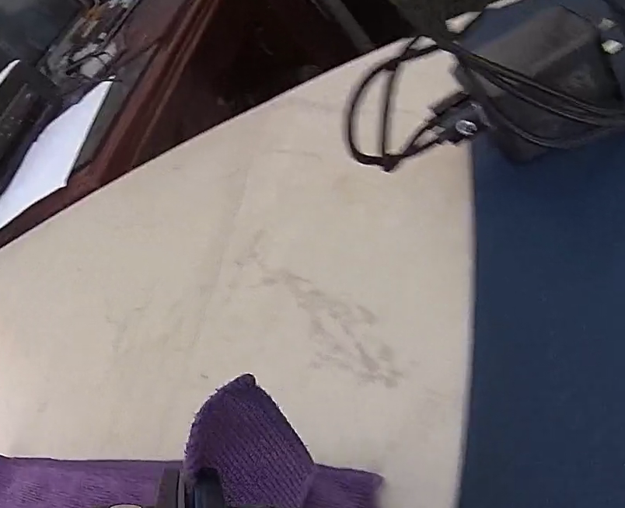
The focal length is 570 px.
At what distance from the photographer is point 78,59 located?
3.913 ft

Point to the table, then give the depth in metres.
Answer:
(191, 234), 0.380 metres

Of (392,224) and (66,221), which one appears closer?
(392,224)

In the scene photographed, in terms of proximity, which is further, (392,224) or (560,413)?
(392,224)

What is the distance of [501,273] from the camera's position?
220 millimetres

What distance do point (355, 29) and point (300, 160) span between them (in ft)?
4.91

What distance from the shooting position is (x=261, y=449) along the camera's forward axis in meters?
0.16

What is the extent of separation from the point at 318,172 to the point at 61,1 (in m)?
1.60

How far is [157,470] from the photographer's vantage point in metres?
0.25

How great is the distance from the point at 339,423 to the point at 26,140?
38.37 inches

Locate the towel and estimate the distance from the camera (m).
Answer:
(51,491), 0.290 m

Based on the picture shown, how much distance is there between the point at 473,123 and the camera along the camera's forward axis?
0.24 meters

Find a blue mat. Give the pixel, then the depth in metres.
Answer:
(619, 351), 0.172 metres

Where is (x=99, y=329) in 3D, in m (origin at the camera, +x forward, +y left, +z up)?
(0.379, 0.146, -0.051)

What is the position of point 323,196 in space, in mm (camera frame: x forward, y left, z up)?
(319, -7, 31)

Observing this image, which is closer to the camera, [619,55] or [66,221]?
[619,55]

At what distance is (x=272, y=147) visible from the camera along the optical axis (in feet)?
1.27

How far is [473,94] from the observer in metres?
0.23

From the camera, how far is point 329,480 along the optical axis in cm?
19.3

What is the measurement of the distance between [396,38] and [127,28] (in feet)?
2.64
